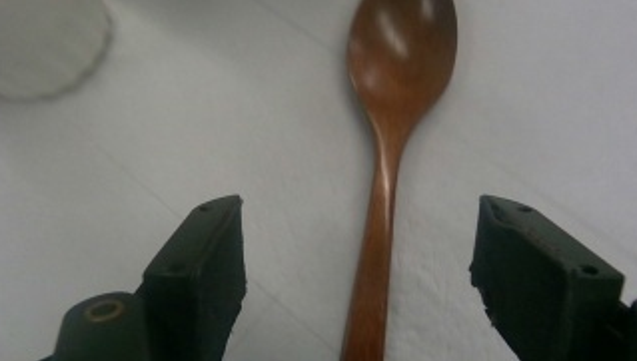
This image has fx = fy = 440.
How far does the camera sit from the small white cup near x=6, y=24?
Close to 0.145m.
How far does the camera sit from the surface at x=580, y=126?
Close to 0.167m.
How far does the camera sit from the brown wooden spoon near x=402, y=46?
Close to 0.170m.
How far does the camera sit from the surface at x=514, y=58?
Close to 0.176m.
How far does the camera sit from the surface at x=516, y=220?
Close to 0.087m.
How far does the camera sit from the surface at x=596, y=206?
Close to 0.158m.
